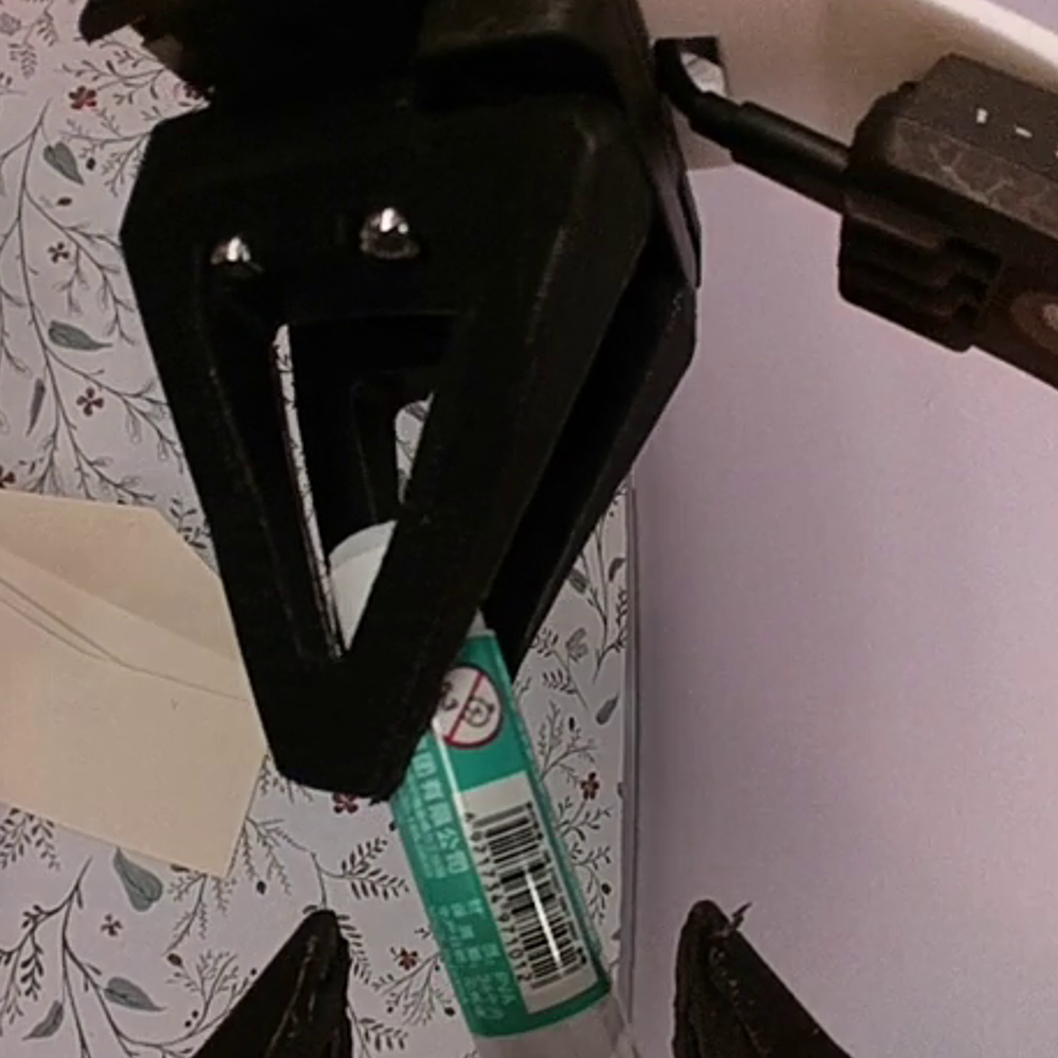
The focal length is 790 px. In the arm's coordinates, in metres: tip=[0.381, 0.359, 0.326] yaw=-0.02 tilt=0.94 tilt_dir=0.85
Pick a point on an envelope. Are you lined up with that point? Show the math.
Envelope: pixel (42, 656)
Spot straight below the gripper: (511, 941)
Offset right in the image ≈ -0.016 m
Offset up in the image ≈ 0.055 m
Image right, in the arm's axes = (cos(yaw), sin(yaw)) = (cos(-0.02), sin(-0.02)) = (1.000, -0.020)
Image up, in the arm's axes = (-sin(yaw), cos(yaw)) = (0.020, 1.000)
Move = offset right × image right + offset up × image up = -0.016 × (1.000, -0.020) + 0.055 × (0.020, 1.000) = (-0.015, 0.055) m
Goal = tip + move = (0.381, 0.359) + (-0.015, 0.055) = (0.366, 0.414) m
Distance to move = √((-0.015)² + 0.055²) = 0.057 m
Lined up (within 0.02 m)? 0.057 ≥ 0.02, so no
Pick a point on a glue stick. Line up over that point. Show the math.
Glue stick: pixel (475, 818)
Spot straight below the gripper: (511, 941)
Offset right in the image ≈ -0.010 m
Offset up in the image ≈ 0.018 m
Image right, in the arm's axes = (cos(yaw), sin(yaw)) = (cos(-0.02), sin(-0.02)) = (1.000, -0.020)
Image up, in the arm's axes = (-sin(yaw), cos(yaw)) = (0.020, 1.000)
Move = offset right × image right + offset up × image up = -0.010 × (1.000, -0.020) + 0.018 × (0.020, 1.000) = (-0.010, 0.018) m
Goal = tip + move = (0.381, 0.359) + (-0.010, 0.018) = (0.371, 0.377) m
Distance to move = √((-0.010)² + 0.018²) = 0.021 m
Lined up before the move (within 0.02 m)? 0.021 ≥ 0.02, so no
